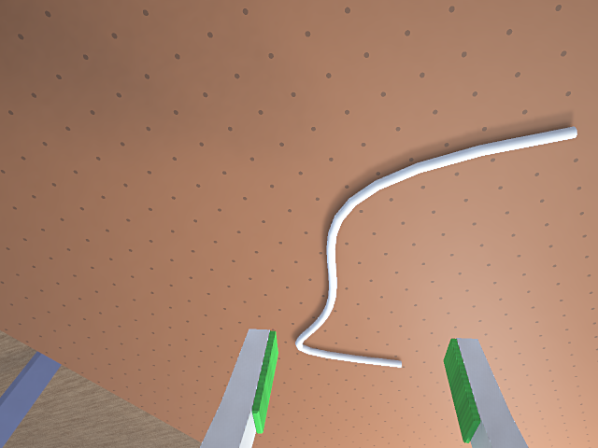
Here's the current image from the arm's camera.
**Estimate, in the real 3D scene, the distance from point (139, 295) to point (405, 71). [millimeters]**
288

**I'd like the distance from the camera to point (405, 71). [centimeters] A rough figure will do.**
18

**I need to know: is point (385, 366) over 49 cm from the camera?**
No

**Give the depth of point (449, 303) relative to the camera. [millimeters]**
290

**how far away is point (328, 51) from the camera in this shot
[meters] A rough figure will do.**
0.18

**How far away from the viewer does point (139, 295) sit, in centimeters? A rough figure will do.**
33

